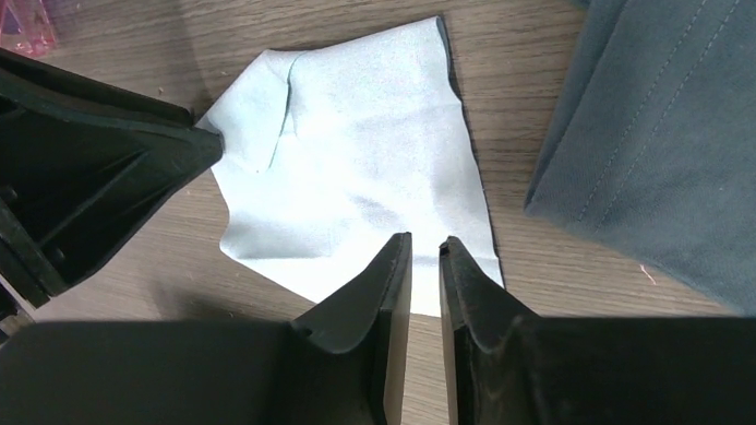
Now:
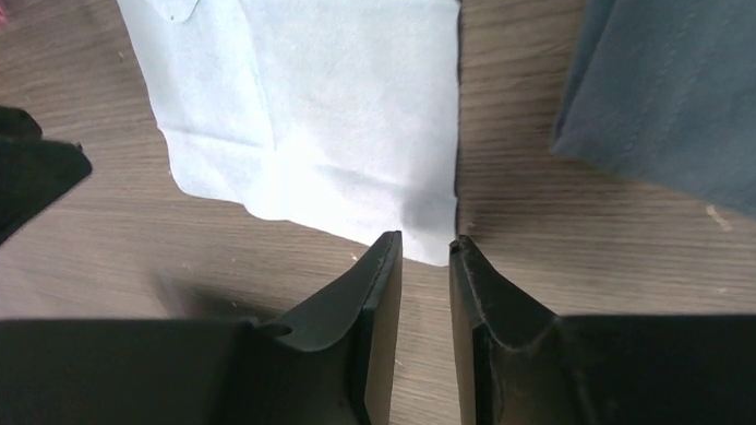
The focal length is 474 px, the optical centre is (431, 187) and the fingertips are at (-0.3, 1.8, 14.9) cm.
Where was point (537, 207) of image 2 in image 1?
[510, 253]
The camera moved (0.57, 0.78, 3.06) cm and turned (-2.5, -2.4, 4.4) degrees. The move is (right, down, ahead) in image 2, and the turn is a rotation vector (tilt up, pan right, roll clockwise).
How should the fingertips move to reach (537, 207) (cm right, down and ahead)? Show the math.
In image 1: (510, 253)
Lens distortion: small
Without the rotation = (510, 253) rotated by (2.5, 2.4, -4.4) degrees = (534, 225)
Disparity in y = 225 - 207 = 18 px
Pixels from centre = 225 - 187 = 38 px
Depth = (focal length * move down - pixels from centre * move ahead) / disparity = (474 * 0.78 - 38 * 3.06) / 18 = (369.72 - 116.28) / 18 = 253.44 / 18 = 14.1 cm
Right of the camera = (x - centre x) * depth / focal length = (537 - 431) * 14.1 / 474 = 3.2 cm
Down from the camera = (y - centre y) * depth / focal length = (207 - 187) * 14.1 / 474 = 0.6 cm
From the fingertips = (right, down, depth) - fingertips = (3.2, 0.6, 14.1) - (-0.3, 1.8, 14.9) = (3.5, -1.2, -0.8) cm
Would the fingertips close on that exact spot? maybe
